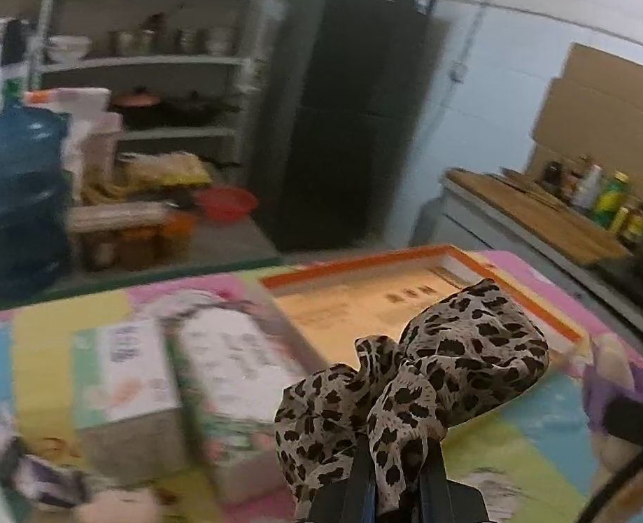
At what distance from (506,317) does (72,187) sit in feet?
4.288

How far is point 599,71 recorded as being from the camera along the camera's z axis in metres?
1.307

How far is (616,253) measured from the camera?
1088mm

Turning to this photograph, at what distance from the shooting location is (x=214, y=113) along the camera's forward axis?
6.424ft

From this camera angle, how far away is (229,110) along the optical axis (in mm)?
1973

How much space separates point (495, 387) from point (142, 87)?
2.193 m

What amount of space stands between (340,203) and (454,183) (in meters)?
1.011

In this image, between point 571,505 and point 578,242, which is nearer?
point 571,505

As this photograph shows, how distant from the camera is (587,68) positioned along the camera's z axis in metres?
1.354

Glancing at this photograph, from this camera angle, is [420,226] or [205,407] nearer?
[205,407]

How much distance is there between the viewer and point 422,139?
2232 millimetres

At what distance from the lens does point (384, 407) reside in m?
0.105

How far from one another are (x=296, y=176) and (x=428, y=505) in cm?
204.3

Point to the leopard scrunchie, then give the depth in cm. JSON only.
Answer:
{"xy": [411, 390], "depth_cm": 10.6}

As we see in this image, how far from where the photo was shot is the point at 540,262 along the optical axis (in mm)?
1071

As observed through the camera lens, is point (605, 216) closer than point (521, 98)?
Yes

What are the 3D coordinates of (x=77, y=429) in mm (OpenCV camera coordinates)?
(-141, 84, 201)

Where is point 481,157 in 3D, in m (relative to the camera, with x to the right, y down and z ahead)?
(0.725, -0.512, 1.904)
